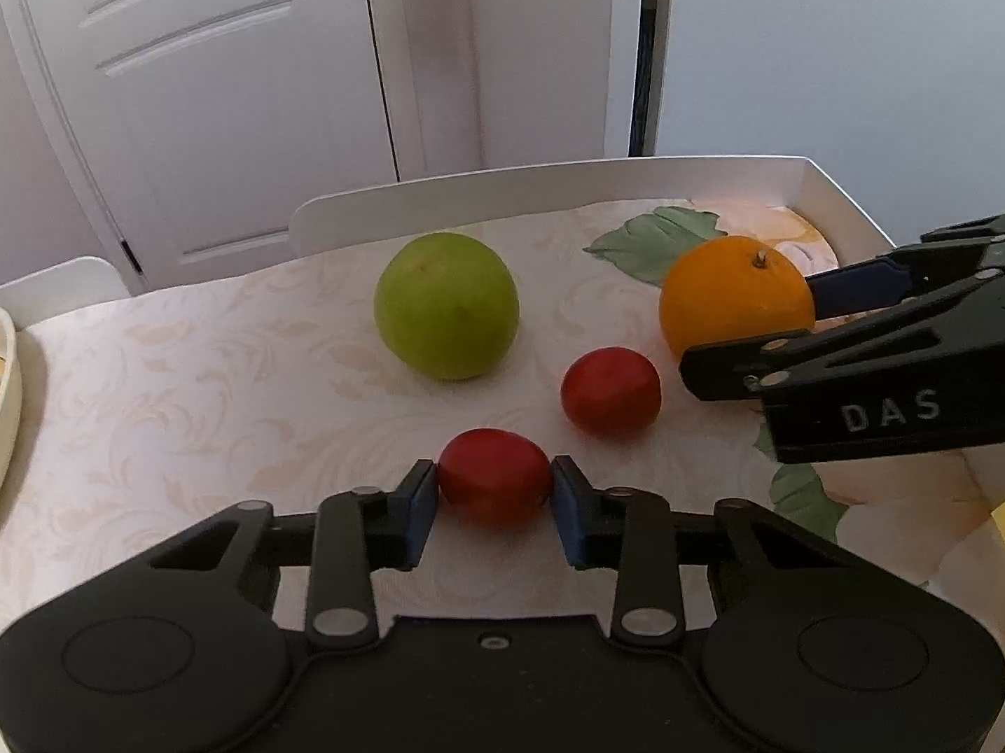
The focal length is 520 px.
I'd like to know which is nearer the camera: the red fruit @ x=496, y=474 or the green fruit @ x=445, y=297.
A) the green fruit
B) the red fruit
B
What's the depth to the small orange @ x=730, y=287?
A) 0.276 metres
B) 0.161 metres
B
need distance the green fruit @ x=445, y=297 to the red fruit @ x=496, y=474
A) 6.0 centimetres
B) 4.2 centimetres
A
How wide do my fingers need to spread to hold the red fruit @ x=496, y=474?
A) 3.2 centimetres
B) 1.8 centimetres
A
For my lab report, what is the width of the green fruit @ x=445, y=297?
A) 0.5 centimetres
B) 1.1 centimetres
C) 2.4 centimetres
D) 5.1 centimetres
D
